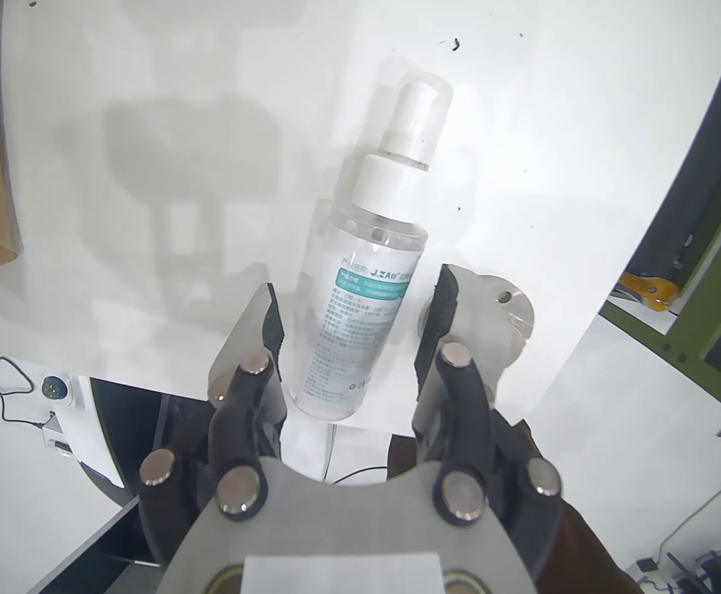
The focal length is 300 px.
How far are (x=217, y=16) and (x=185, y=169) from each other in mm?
60

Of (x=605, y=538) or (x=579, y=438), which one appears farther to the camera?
(x=605, y=538)

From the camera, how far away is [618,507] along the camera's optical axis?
1.264m

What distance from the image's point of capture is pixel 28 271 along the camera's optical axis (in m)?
0.145

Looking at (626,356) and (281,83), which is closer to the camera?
(281,83)

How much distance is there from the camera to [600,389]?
99.7cm

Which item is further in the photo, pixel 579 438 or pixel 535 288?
pixel 579 438

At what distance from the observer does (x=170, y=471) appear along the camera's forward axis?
63mm

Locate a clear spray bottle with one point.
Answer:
[358,296]

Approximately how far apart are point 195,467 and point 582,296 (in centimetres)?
18.5

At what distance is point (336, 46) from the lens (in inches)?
4.22

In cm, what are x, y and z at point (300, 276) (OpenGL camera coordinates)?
(-3.2, 1.1, -14.9)

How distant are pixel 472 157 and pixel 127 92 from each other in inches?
5.80

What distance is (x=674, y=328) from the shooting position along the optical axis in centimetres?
39.4

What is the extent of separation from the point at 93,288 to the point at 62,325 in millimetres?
37

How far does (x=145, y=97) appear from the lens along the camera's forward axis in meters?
0.113

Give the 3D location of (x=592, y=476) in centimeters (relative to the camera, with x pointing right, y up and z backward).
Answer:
(95.3, -74.1, -117.1)

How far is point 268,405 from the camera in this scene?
0.077 metres
